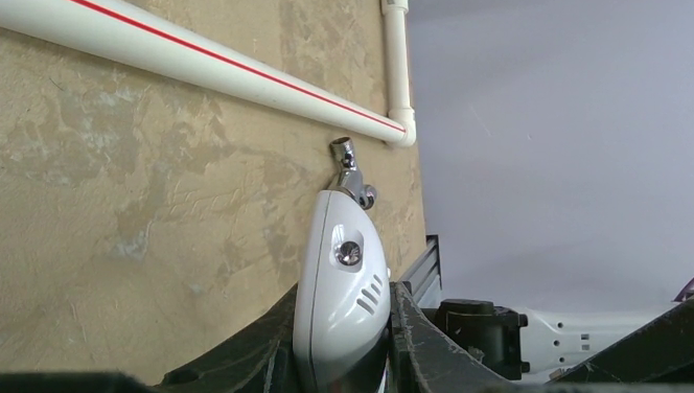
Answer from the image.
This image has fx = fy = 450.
Which is farther out, the spot at pixel (668, 283) or the spot at pixel (228, 70)? Answer in JSON. -> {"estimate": "spot at pixel (668, 283)"}
How do the spot at pixel (584, 141) and the spot at pixel (193, 238) compare, which is closer to the camera? Answer in JSON. -> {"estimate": "spot at pixel (193, 238)"}
What distance is there between the spot at pixel (668, 283) and the spot at pixel (193, 238) in cm? A rough figure will do. Answer in JSON. -> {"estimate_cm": 72}
